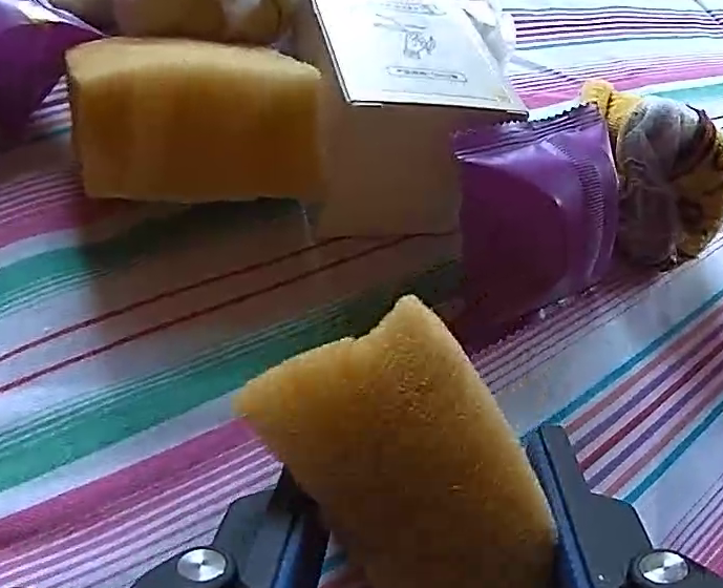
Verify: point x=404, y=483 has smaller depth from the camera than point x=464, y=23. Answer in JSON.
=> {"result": true}
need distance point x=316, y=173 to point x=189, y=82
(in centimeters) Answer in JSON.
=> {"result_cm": 4.2}
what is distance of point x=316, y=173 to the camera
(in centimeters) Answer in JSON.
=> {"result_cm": 16.7}
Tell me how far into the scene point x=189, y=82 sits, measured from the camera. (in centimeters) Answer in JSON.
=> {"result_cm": 14.4}
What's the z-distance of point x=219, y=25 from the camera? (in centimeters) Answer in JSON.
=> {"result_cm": 17.8}
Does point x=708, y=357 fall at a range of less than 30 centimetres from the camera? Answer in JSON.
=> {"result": true}
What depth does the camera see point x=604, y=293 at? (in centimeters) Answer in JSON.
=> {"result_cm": 20.4}
